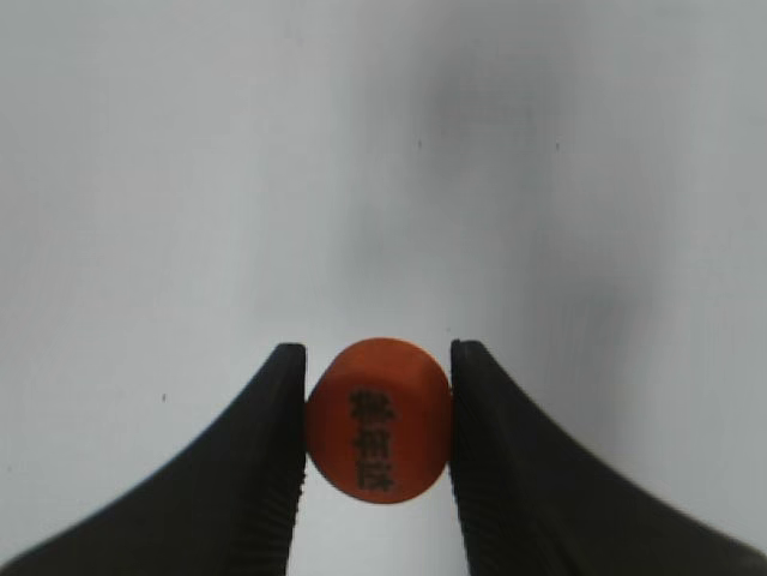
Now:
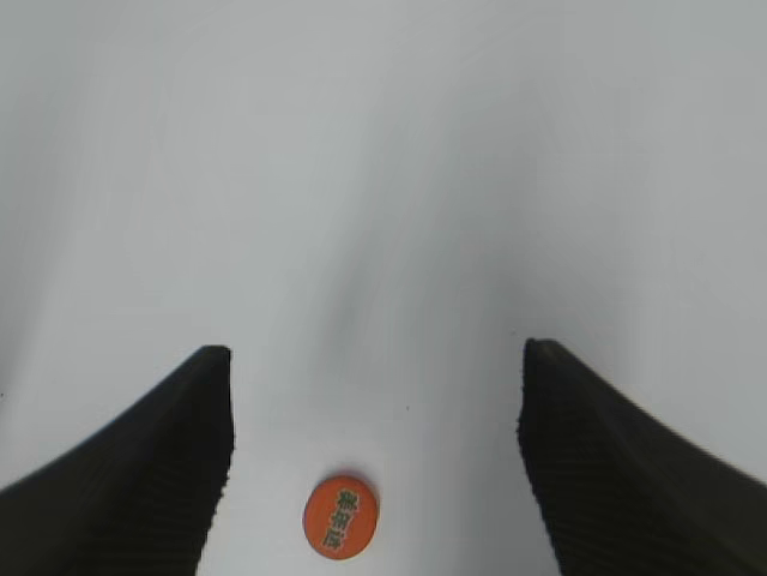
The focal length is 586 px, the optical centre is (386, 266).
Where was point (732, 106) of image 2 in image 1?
out of view
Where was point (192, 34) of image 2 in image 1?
out of view
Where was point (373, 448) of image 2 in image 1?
[393, 180]
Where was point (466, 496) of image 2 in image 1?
[503, 222]
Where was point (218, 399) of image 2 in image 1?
on the gripper
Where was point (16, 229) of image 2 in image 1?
out of view
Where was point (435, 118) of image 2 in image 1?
out of view
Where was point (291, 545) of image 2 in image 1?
[315, 288]
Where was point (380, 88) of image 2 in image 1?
out of view
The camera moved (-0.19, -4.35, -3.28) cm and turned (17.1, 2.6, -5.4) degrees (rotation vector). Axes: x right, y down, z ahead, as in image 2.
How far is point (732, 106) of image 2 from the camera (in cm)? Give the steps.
Same point in image 1: out of view, so can't triangulate
Depth: about 28.0 cm
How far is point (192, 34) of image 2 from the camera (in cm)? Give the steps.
Same point in image 1: out of view, so can't triangulate
Depth: about 28.5 cm
